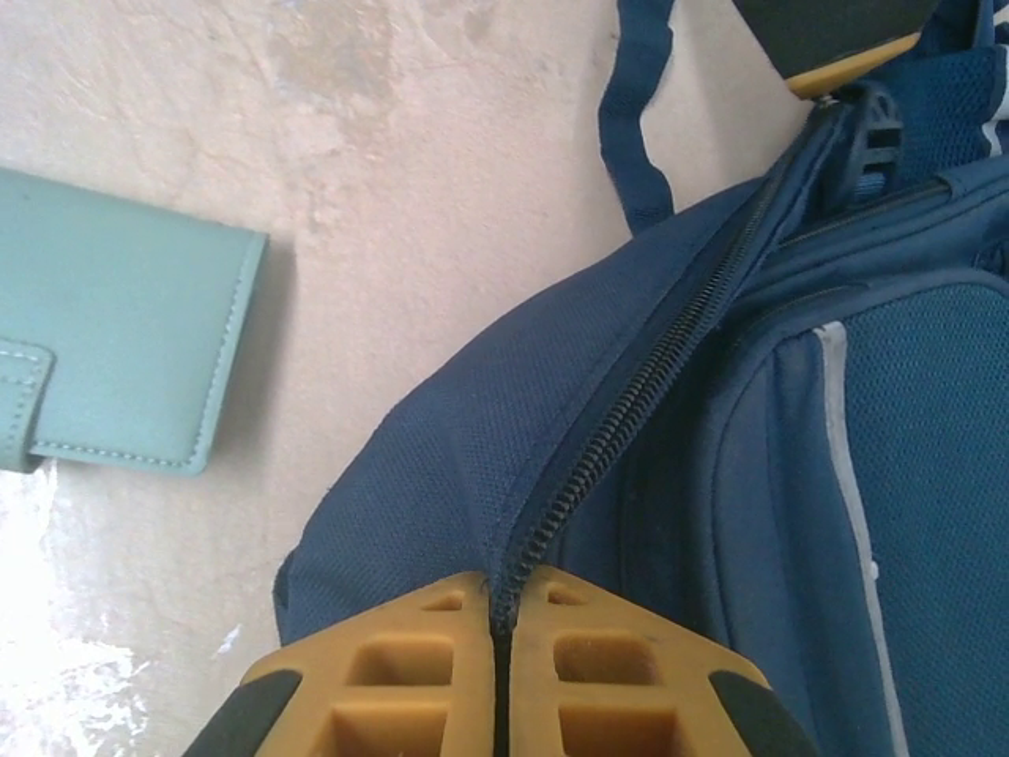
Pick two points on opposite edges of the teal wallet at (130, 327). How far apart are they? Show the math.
True size ≈ 7.5 cm
Opposite edges: (128, 466), (133, 203)
Apparent size = sqrt((133 - 128)^2 + (466 - 203)^2) = 263 px
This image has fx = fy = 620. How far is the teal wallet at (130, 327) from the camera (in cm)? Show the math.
Depth = focal length * true size / apparent size = 620 * 7.5 / 263 = 17.7 cm
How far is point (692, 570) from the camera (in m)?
0.15
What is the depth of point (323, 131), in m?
0.21
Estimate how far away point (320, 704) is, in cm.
5.8
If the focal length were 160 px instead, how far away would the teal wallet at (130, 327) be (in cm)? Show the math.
Depth = focal length * true size / apparent size = 160 * 7.5 / 263 = 4.6 cm
